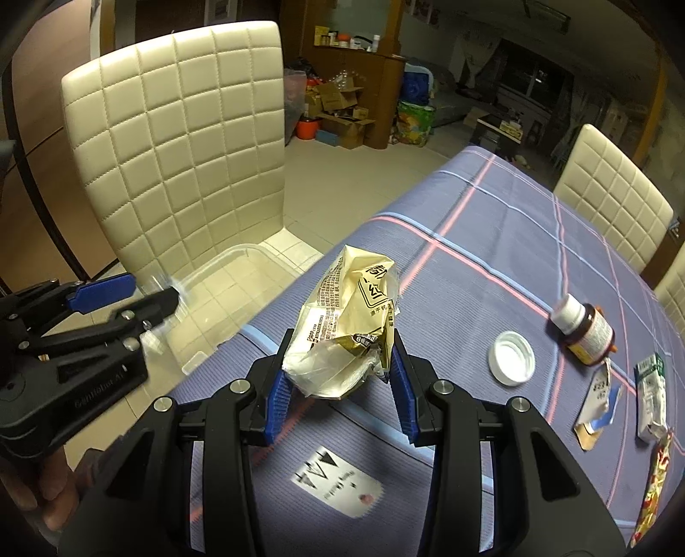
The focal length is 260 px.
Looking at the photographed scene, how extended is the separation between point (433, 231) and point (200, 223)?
1.398 ft

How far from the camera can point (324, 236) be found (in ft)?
4.452

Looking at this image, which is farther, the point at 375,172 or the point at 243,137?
the point at 375,172

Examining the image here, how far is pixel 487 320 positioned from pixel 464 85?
6.187 meters

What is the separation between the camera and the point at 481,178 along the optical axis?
35.3 cm

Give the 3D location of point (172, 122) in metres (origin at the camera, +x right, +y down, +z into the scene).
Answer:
(-0.264, -0.238, 0.298)

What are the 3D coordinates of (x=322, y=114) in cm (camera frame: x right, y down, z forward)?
(-16.5, -136.6, 194.9)

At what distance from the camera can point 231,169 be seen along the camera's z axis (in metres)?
0.440

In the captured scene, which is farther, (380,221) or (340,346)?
(380,221)

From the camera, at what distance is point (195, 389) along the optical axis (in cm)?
12.9

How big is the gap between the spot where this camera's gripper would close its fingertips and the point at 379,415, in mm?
48

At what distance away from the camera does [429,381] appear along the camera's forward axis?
80 millimetres

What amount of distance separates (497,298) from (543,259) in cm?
12.2

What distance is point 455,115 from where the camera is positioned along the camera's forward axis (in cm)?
317.8

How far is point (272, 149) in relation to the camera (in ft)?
1.557

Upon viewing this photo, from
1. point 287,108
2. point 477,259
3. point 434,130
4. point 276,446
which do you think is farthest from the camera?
point 434,130

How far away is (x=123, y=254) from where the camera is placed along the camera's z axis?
33.6 cm

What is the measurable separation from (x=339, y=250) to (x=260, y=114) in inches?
14.17

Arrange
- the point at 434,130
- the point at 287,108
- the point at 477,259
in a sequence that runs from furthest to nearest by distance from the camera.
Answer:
the point at 434,130
the point at 287,108
the point at 477,259

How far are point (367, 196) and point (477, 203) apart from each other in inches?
55.27

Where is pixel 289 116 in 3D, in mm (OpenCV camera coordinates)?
(-428, -1280, 1837)

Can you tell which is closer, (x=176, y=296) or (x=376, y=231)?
(x=176, y=296)

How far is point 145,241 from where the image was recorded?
1.200 ft

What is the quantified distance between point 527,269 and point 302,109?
7.260 ft

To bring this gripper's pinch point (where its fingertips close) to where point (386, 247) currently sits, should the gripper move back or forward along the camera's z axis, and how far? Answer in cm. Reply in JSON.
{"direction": "forward", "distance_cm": 9.2}

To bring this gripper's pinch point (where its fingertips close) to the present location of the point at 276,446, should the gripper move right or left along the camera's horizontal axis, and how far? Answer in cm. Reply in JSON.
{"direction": "left", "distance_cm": 3.6}

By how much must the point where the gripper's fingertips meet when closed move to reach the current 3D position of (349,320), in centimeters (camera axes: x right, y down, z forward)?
(0.2, -1.9, -2.9)
